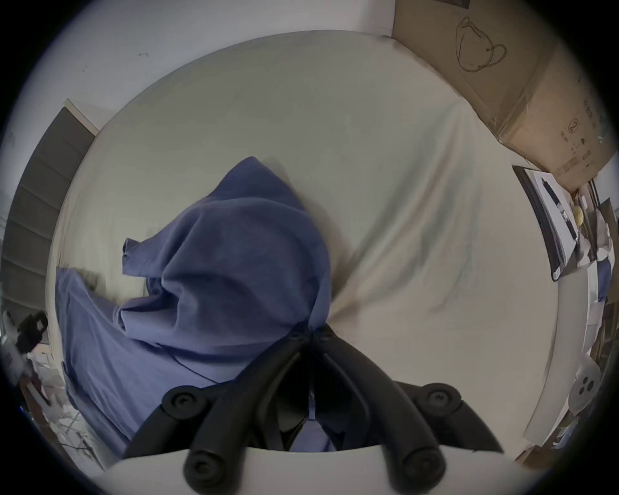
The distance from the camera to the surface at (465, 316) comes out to 9 centimetres.
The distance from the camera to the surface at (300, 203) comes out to 12 centimetres.
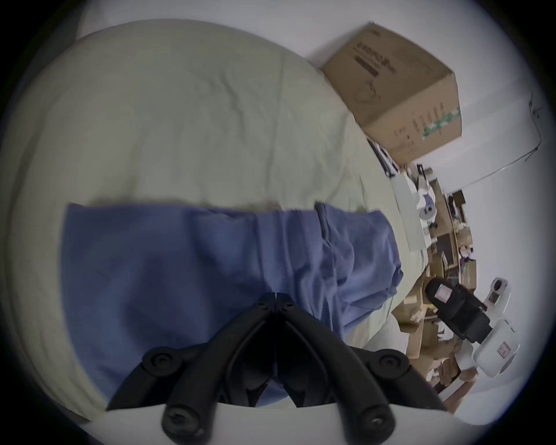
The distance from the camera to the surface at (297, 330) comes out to 7 centimetres.
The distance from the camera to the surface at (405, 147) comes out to 61 centimetres.
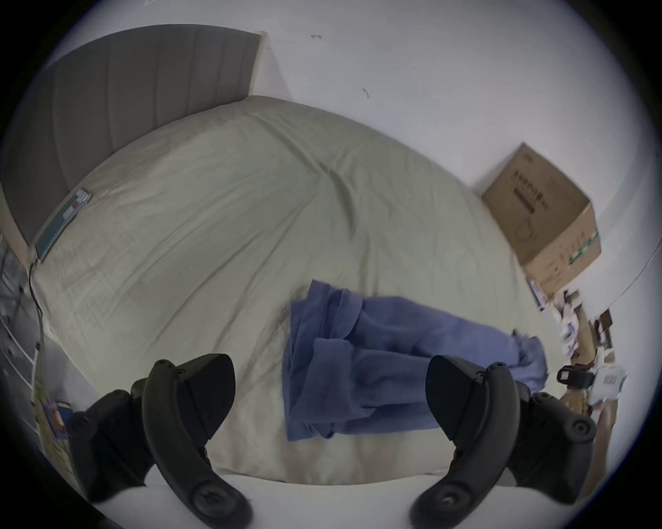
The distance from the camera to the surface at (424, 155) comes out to 90 centimetres.
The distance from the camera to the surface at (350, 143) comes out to 54 centimetres.
